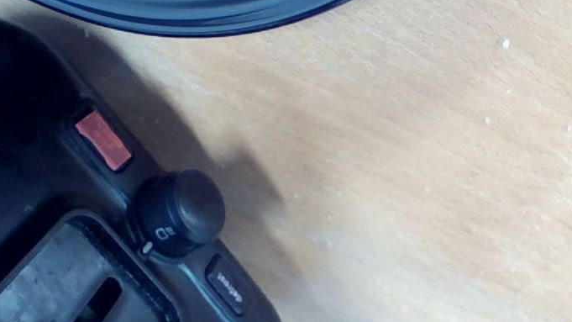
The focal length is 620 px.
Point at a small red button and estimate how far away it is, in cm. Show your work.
Pixel: (103, 139)
Edge pixels: (84, 116), (125, 164)
Apparent size = √((125 − 84)² + (164 − 116)²) = 63 px
True size ≈ 2.4 cm
Depth = focal length × true size ÷ apparent size = 620 × 2.4 ÷ 63 = 23.6 cm
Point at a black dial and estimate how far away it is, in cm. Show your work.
Pixel: (180, 212)
Edge pixels: (135, 228), (223, 199)
Apparent size = √((223 − 135)² + (228 − 199)²) = 93 px
True size ≈ 3.8 cm
Depth = focal length × true size ÷ apparent size = 620 × 3.8 ÷ 93 = 25.3 cm
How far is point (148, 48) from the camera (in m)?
0.278
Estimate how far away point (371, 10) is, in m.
0.234
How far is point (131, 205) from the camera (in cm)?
24.7
